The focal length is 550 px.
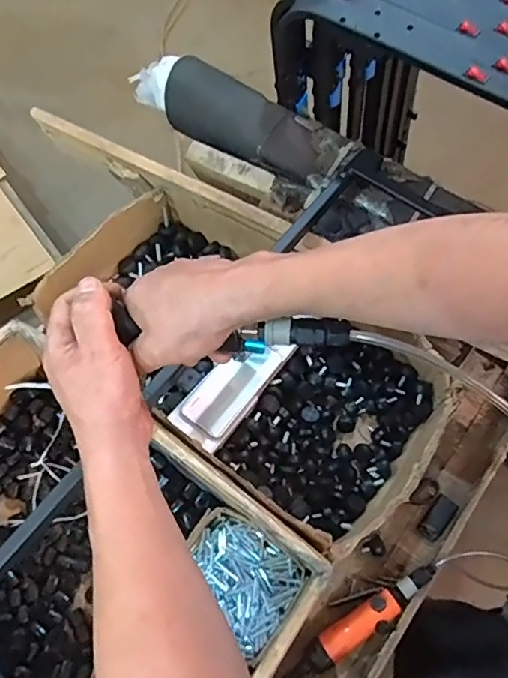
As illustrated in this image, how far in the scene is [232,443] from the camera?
30.69 inches

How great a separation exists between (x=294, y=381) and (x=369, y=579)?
0.31m

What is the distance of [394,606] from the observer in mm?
734

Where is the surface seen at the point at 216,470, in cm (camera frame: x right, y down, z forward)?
(-4.5, 16.3, 67.9)

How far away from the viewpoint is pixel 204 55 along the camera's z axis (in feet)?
7.74

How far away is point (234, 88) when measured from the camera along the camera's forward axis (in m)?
0.91

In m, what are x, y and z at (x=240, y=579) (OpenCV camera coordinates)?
(-0.016, 0.303, 0.687)

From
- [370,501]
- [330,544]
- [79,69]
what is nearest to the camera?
[330,544]

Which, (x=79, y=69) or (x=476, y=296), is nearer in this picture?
(x=476, y=296)

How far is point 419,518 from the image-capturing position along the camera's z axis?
2.703 ft

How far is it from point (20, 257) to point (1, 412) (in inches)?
38.71

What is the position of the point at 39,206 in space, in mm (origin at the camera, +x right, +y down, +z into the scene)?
(-724, -445, 1882)

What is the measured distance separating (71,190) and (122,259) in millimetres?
1118

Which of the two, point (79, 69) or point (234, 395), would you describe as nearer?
point (234, 395)

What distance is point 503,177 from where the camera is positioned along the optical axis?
131.2 centimetres

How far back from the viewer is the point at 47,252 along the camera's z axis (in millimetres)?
1673

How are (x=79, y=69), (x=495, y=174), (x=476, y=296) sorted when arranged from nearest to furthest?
(x=476, y=296), (x=495, y=174), (x=79, y=69)

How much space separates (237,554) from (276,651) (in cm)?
14.9

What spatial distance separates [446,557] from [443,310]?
1.815ft

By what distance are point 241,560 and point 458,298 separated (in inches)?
19.27

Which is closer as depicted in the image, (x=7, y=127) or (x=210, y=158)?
(x=210, y=158)

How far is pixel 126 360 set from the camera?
16.93 inches

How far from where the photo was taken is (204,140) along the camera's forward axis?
964mm
